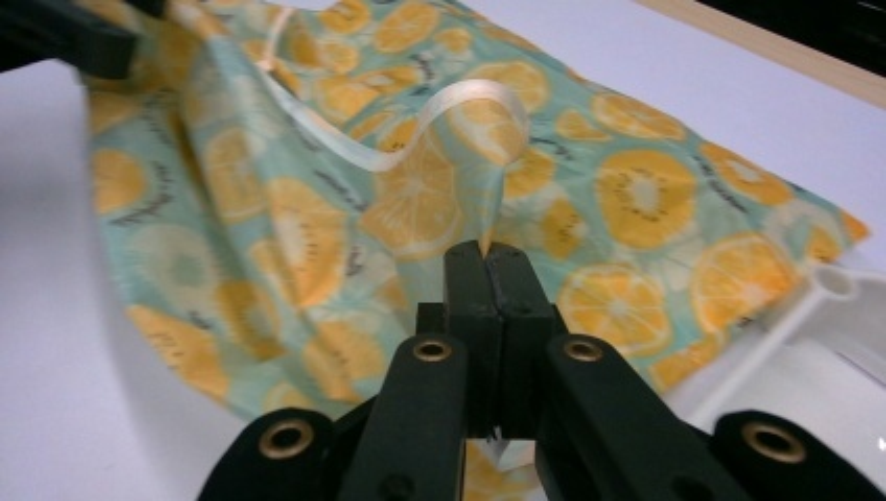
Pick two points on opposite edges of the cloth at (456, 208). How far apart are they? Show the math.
Real span ≈ 34.2 cm
Endpoints: (97, 208), (841, 208)
Apparent span = 841 - 97 = 744 px
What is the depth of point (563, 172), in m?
0.202
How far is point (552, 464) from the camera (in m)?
0.070
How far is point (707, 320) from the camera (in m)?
0.196
